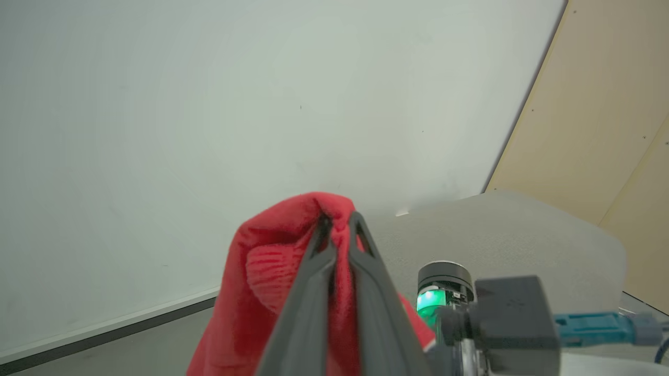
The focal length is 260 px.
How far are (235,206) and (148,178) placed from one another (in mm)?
207

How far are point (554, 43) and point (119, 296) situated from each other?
193.2cm

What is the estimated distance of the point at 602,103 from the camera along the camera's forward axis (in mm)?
1016

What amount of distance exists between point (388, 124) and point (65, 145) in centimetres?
81.4

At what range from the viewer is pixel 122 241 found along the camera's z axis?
542 mm

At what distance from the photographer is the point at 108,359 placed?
23.29 inches

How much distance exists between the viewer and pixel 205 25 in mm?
472

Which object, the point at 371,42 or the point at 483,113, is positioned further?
the point at 483,113

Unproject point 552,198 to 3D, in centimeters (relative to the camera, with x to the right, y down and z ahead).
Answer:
(111.4, -0.2, 126.5)

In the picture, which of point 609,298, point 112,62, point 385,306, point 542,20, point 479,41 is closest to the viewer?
point 385,306

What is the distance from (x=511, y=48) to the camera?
1.133 metres

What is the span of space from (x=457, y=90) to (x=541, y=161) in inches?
26.57

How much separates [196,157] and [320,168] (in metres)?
0.347

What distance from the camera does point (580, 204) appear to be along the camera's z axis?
118.2 centimetres

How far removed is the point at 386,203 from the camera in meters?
1.071

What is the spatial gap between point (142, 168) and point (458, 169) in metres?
1.331

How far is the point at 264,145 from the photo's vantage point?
0.647 m

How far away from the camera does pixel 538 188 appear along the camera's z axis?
131.4 centimetres

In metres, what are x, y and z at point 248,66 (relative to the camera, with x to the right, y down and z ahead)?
(-0.187, -0.289, 0.546)

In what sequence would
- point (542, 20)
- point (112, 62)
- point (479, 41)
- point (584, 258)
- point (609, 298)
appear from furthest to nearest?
point (542, 20) → point (479, 41) → point (584, 258) → point (609, 298) → point (112, 62)

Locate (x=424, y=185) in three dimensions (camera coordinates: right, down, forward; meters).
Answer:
(0.424, -0.063, 1.195)

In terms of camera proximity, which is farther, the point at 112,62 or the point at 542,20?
the point at 542,20

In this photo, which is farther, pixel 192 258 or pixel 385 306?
pixel 192 258
